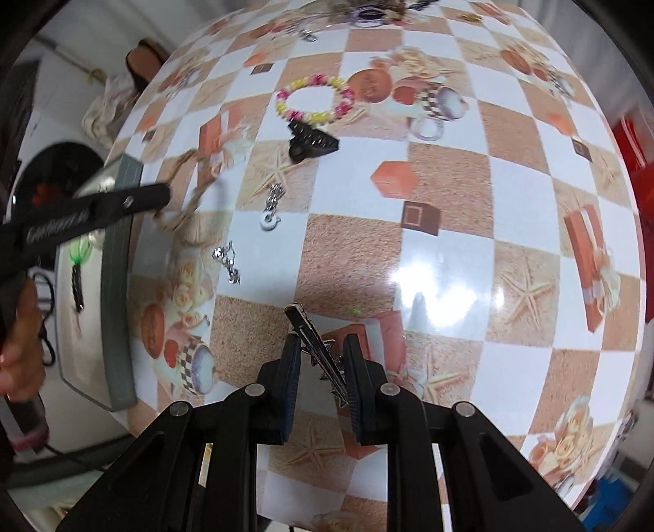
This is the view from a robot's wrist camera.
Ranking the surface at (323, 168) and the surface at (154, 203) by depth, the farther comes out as the surface at (323, 168).
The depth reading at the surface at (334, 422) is 14.9 centimetres.
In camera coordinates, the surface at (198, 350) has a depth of 18.1 centimetres.
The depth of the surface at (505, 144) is 13.7 centimetres.
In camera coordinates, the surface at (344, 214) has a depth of 16.4 centimetres.
